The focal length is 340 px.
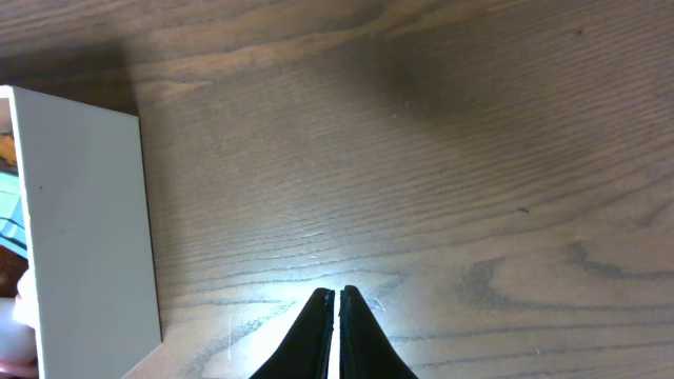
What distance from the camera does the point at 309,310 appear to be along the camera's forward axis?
79mm

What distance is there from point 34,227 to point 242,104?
0.150m

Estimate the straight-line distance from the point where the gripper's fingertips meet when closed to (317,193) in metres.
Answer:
0.173

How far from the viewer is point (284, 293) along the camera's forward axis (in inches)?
10.60

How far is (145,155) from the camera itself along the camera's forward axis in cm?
27.3

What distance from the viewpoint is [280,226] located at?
267mm

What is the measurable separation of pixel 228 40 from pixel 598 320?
13.89 inches

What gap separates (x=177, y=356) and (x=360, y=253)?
173mm

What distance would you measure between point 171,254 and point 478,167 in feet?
0.820

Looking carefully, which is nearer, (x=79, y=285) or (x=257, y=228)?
(x=79, y=285)

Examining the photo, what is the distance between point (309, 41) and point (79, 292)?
22.5cm

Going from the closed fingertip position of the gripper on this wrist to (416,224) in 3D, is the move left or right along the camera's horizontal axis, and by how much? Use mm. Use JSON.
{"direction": "right", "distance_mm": 63}

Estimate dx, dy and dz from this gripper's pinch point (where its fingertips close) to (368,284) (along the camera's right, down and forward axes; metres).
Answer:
(0.027, 0.040, 0.170)

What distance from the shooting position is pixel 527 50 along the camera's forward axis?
0.249 metres

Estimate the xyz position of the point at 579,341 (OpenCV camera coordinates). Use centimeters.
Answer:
(18.5, 11.6, 25.4)

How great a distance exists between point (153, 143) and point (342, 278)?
185 mm

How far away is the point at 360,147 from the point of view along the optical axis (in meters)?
0.261

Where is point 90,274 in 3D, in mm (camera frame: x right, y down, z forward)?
(-149, 53, 207)

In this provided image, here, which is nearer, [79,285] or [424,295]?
[79,285]

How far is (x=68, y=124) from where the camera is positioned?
199 mm

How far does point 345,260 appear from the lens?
26.5 centimetres

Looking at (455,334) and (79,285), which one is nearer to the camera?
(79,285)

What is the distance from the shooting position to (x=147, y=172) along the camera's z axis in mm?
273

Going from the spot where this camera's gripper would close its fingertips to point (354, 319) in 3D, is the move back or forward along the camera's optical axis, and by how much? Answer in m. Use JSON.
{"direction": "back", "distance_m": 0.021}

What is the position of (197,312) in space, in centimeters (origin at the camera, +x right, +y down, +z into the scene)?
(-11.0, 10.0, 27.5)
